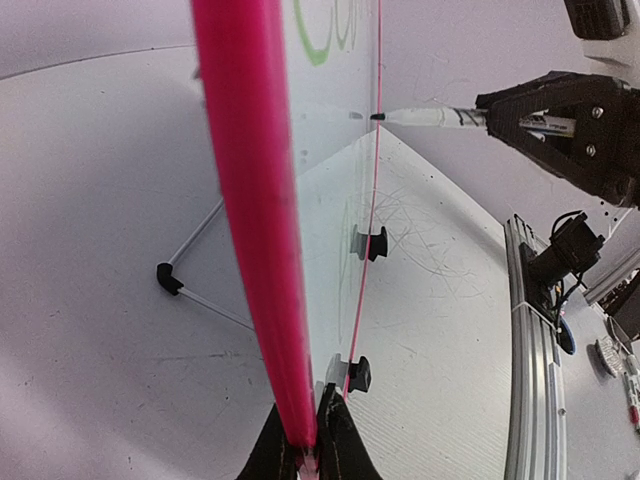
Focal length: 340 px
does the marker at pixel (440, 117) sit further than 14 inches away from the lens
no
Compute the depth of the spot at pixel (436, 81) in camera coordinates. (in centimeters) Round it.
around 63 centimeters
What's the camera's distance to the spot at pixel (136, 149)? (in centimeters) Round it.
around 30 centimeters
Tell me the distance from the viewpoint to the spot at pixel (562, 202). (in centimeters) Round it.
around 61 centimeters
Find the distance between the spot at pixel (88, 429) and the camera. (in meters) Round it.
around 0.14 meters
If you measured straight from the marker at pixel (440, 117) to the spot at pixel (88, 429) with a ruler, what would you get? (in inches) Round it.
around 10 inches
